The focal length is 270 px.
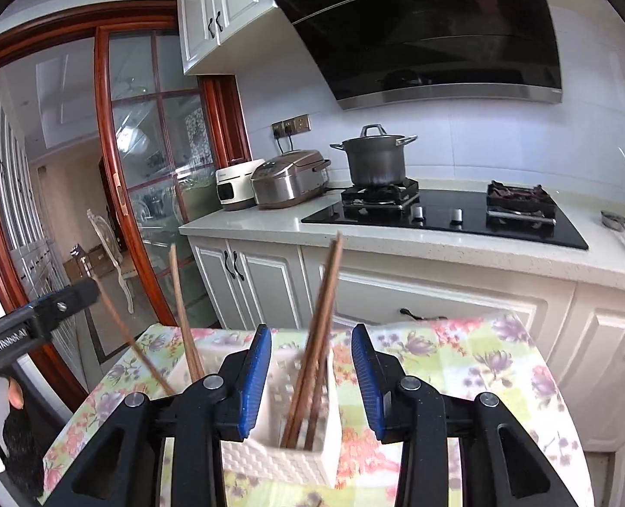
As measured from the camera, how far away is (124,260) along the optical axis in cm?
229.3

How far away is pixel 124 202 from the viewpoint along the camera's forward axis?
1076 millimetres

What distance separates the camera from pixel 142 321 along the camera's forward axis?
6.707 feet

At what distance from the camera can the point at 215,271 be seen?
1.210 m

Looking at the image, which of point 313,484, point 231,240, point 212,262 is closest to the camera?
point 313,484

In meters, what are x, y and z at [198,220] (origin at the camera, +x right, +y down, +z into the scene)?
(-0.595, -0.179, 1.299)

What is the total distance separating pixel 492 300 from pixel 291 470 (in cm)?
53.2

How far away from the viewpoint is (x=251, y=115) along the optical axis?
1.442 meters

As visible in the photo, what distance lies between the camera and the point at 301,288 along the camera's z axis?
34.38 inches

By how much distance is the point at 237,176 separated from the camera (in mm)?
1194

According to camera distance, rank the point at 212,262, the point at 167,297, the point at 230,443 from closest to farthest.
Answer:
the point at 230,443 < the point at 212,262 < the point at 167,297

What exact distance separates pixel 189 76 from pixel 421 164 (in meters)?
1.436

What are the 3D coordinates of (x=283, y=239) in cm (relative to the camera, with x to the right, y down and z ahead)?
(-8.5, -4.3, 78.9)

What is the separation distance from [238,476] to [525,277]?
1.975 ft

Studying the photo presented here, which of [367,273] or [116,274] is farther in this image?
[116,274]

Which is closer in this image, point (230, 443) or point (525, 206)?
point (230, 443)

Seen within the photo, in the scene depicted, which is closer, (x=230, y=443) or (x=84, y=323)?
(x=230, y=443)

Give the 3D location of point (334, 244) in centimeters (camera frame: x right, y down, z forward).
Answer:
(1.7, -0.8, 21.2)

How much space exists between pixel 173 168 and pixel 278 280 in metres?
0.978

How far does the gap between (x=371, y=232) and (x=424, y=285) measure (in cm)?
18.3

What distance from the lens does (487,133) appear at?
77.8 cm

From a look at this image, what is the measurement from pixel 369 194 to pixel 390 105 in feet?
1.601

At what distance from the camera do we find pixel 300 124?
4.166 ft
